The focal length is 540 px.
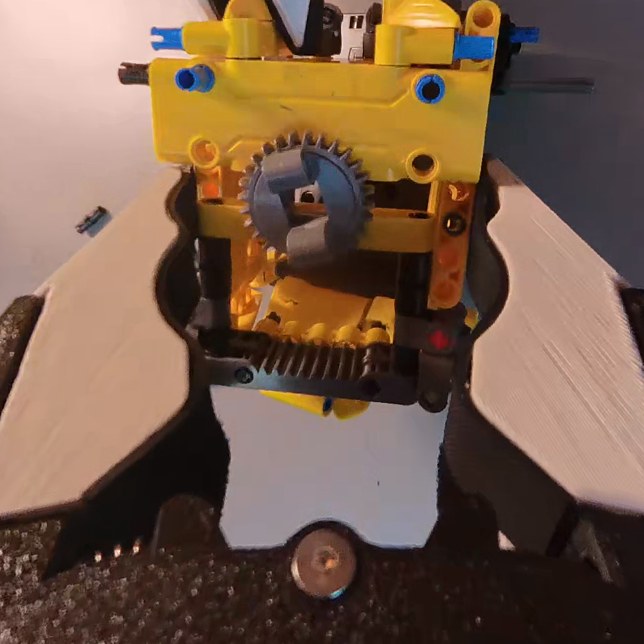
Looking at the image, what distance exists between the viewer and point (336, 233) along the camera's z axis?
0.380 feet

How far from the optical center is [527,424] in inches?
2.86

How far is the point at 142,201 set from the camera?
0.373ft

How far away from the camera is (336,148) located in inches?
4.33

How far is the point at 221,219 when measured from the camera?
5.00 inches

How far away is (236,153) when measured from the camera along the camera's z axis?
4.65 inches
